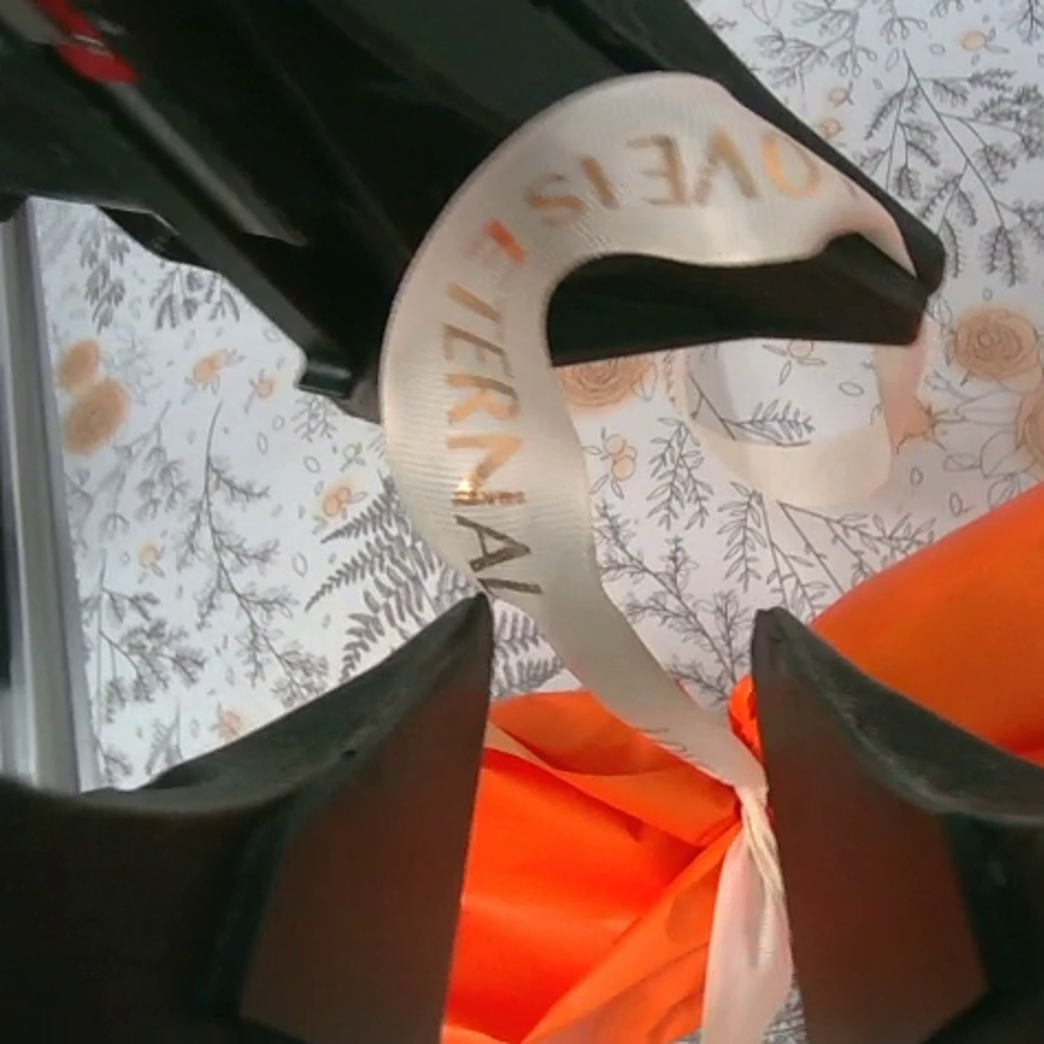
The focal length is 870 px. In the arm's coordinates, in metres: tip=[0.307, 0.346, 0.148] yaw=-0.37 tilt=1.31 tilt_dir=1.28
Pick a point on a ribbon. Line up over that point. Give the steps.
Ribbon: at (649, 165)
Spot straight below the gripper: (620, 624)
Gap right in the picture ≈ 0.023 m
Gap up in the picture ≈ 0.044 m
Picture right, in the arm's axes = (cos(yaw), sin(yaw)) = (cos(-0.37), sin(-0.37)) = (0.932, -0.362)
Picture up, in the arm's axes = (-sin(yaw), cos(yaw)) = (0.362, 0.932)
Move = gap right * picture right + gap up * picture up = 0.023 * (0.932, -0.362) + 0.044 * (0.362, 0.932) = (0.037, 0.033) m
New position = tip + move = (0.307, 0.346) + (0.037, 0.033) = (0.344, 0.379) m
Length of the move = sqrt(0.037^2 + 0.033^2) = 0.050 m
Already lined up (within 0.02 m)? 0.050 >= 0.02, so no
